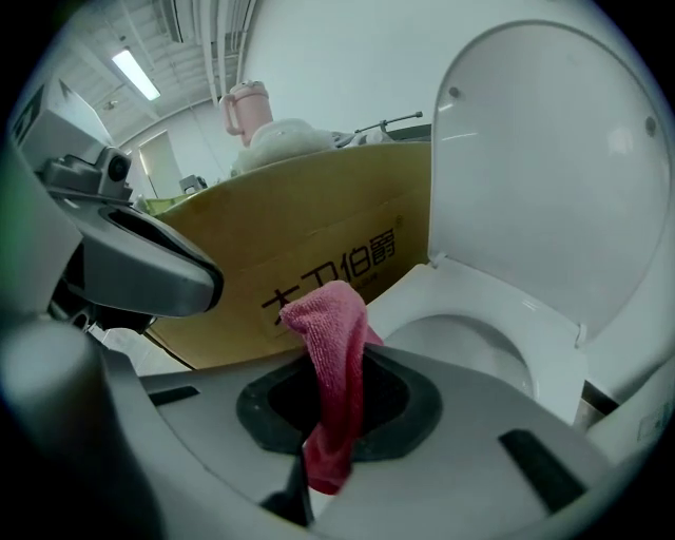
Q1. The pink cloth at pixel (329, 323) further away than point (428, 168)? Return a boolean.
A1. False

Q2. Along the viewing direction, how far away is point (334, 197)?
A2. About 27.1cm

Q3. Between point (409, 126) and point (383, 217), which is at greater depth?
A3. Point (409, 126)

Q4. What distance separates point (277, 307) from the camera?
A4. About 29.7cm

Q5. Need depth of point (321, 223) from the camera.
A5. About 27.9cm

Q6. Give me the direct distance from point (428, 168) to the pink cloth at pixel (329, 323).
A6. About 48.6cm

Q7. What's the distance from my viewpoint to point (460, 156)?
A7. About 18.2cm

